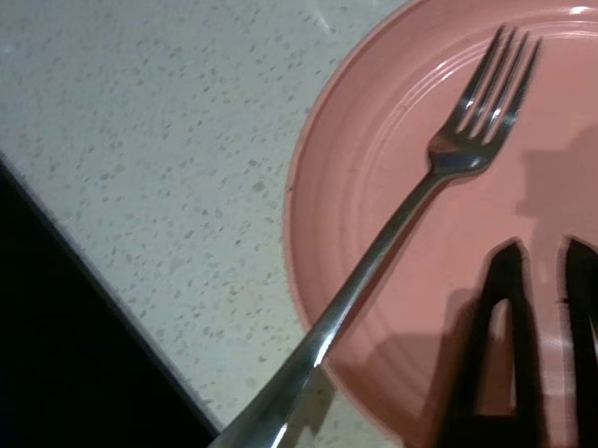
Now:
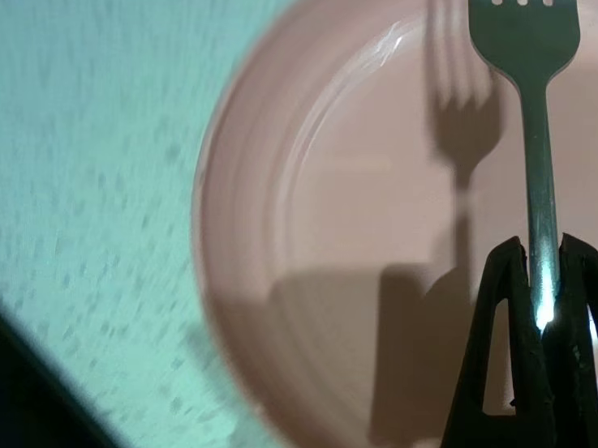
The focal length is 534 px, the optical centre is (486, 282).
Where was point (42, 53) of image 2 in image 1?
[164, 117]
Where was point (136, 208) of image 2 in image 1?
[231, 233]
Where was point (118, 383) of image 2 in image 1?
[216, 376]
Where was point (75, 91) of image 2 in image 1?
[186, 145]
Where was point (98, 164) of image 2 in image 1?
[202, 200]
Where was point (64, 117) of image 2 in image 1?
[178, 165]
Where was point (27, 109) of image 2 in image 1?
[152, 162]
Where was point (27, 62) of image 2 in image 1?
[154, 126]
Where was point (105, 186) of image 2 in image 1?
[208, 217]
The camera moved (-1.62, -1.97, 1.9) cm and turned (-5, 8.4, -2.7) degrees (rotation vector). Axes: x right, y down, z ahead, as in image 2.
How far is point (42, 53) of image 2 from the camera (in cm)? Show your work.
Same point in image 1: (164, 117)
Lens distortion: small
Without the rotation = (164, 117) rotated by (5, -8.4, 2.7) degrees = (42, 23)
Shift in y = 23 − 53 = -30 px
Pixels from centre = 23 − 282 = -259 px
Depth = (focal length × move down − pixels from centre × move ahead) ÷ shift = (534 × (-1.97) − (-259) × 1.9) ÷ (-30) = (-1051.98 − (-492.1)) ÷ (-30) = -559.88 ÷ (-30) = 18.7 cm
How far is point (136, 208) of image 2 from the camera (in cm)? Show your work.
Same point in image 1: (231, 233)
Lens distortion: small
Without the rotation = (231, 233) rotated by (5, -8.4, 2.7) degrees = (126, 164)
Shift in y = 164 − 208 = -44 px
Pixels from centre = 164 − 282 = -118 px
Depth = (focal length × move down − pixels from centre × move ahead) ÷ shift = (534 × (-1.97) − (-118) × 1.9) ÷ (-44) = (-1051.98 − (-224.2)) ÷ (-44) = -827.78 ÷ (-44) = 18.8 cm
